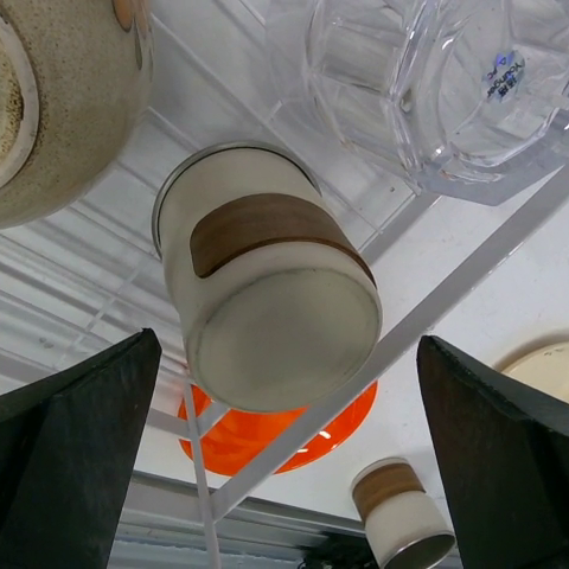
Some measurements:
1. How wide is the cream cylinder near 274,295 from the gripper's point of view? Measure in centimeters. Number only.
5.9
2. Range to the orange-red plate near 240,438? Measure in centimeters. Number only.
35.4
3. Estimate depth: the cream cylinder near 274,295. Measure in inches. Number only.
5.2
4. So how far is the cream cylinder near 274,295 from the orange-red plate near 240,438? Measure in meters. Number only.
0.253
